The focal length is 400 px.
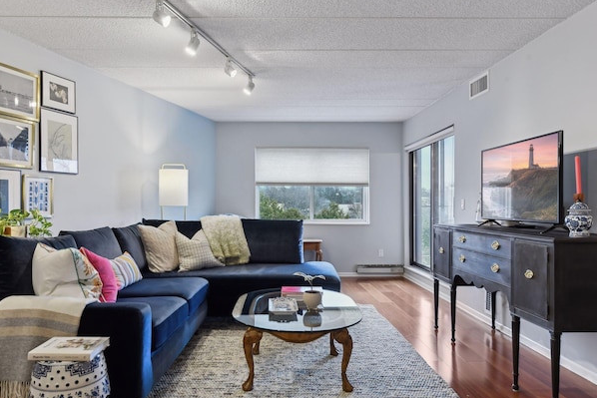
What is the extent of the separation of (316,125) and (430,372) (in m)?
4.35

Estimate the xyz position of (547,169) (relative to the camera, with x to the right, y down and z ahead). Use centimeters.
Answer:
(162, -19, 260)

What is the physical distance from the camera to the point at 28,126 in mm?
3145

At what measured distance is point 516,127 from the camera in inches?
131

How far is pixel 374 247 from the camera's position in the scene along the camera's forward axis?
6.23m

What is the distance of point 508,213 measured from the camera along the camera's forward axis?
3046 mm

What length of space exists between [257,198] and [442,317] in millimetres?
3365

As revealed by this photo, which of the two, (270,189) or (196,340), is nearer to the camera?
(196,340)

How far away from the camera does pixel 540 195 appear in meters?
2.66

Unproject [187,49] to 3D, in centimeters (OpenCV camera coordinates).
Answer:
(-78, -105, 282)

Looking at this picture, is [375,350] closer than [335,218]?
Yes

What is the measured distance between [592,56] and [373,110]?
9.97ft

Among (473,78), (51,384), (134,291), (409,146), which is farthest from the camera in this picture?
(409,146)

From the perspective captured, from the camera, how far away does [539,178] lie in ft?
8.78

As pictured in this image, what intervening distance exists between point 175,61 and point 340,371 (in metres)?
2.88

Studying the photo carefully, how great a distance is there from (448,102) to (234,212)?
3451 millimetres

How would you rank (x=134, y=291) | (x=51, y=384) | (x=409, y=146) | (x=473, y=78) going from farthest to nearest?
(x=409, y=146) → (x=473, y=78) → (x=134, y=291) → (x=51, y=384)

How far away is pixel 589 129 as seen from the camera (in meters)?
2.56

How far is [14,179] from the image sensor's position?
119 inches

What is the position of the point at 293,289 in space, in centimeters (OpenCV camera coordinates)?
(-4, 70, 307)

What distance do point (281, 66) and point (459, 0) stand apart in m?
1.69

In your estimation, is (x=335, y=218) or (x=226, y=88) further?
(x=335, y=218)

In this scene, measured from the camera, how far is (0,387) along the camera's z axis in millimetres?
1910
